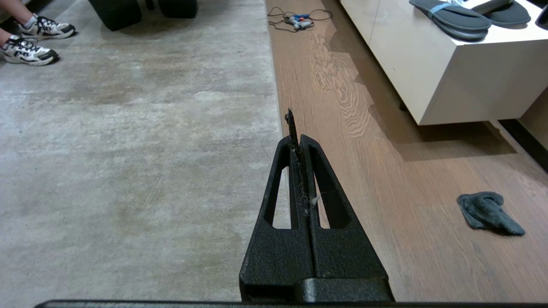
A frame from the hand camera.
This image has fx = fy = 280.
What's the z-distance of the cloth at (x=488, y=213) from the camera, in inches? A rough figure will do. It's about 31 in away.
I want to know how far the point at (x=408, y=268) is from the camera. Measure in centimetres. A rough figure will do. Roughly 74 cm from the viewpoint.
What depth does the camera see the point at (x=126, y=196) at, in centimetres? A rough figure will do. The depth is 90 cm.
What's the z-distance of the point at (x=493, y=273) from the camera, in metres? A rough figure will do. Close to 0.73 m.
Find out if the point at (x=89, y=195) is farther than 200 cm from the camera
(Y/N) N.
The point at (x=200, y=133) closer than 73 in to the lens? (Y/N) Y.
